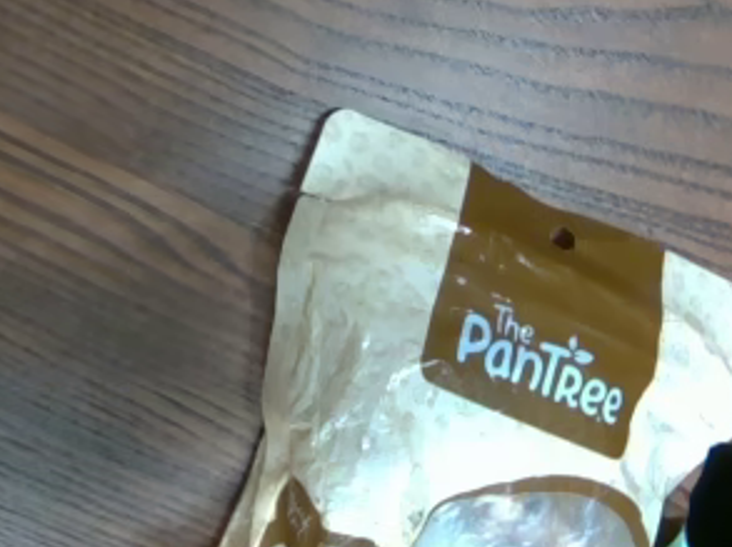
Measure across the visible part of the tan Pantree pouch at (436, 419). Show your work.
Physical size: about 12.3 cm
Edge pixels: (265, 374), (675, 483)
Size in pixels = sqrt((675 - 265)^2 + (483 - 374)^2) = 424 px
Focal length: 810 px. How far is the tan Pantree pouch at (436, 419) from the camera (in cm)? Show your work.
Depth = focal length * physical size / size in pixels = 810 * 12.3 / 424 = 23.5 cm
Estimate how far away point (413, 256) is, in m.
0.215
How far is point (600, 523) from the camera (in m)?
0.224
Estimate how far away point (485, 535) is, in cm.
21.9
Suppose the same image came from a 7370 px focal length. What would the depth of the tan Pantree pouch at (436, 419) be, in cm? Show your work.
Depth = focal length * physical size / size in pixels = 7370 * 12.3 / 424 = 213.8 cm
